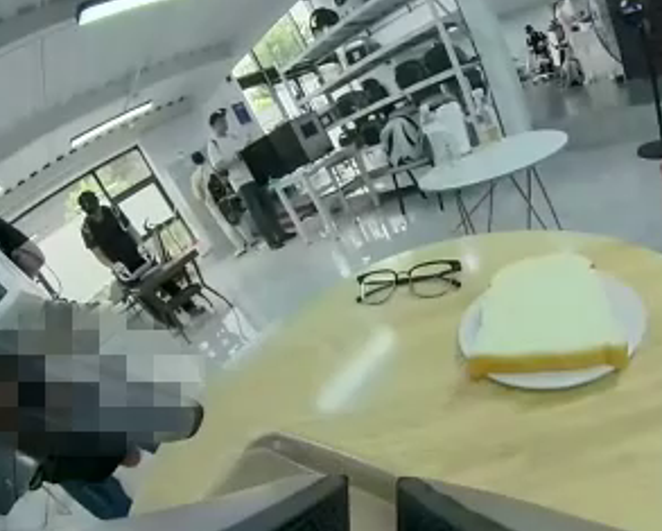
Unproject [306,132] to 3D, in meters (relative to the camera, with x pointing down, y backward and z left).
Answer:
(-1.294, -3.280, 0.253)

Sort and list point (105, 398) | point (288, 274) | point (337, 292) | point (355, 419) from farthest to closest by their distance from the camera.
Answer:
point (288, 274) → point (337, 292) → point (355, 419) → point (105, 398)

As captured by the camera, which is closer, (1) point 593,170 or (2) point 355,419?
(2) point 355,419

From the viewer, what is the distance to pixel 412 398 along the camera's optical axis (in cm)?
25.9

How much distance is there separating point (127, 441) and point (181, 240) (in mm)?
5822

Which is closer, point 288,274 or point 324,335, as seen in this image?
point 324,335

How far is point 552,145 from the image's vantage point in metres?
0.837

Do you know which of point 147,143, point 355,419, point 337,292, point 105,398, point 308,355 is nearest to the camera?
point 105,398

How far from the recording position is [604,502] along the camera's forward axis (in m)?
0.117

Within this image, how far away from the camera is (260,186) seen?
3809mm

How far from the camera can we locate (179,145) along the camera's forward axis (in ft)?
17.493

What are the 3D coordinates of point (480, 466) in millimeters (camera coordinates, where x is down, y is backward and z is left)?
(125, -177, -92)

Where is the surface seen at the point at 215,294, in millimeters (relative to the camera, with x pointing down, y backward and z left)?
(301, -3659, 1255)

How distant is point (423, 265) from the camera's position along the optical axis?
44.9 cm

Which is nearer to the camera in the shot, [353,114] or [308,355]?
[308,355]

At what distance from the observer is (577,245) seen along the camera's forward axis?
0.322 metres

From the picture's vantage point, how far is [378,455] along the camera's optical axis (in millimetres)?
227

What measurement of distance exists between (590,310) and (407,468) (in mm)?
175

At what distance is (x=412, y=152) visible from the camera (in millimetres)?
2674

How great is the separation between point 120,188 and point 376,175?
4.137 metres

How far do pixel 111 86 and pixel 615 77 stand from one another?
20.510 feet

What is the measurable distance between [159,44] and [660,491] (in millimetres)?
4874

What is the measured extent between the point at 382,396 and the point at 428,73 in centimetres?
319.0
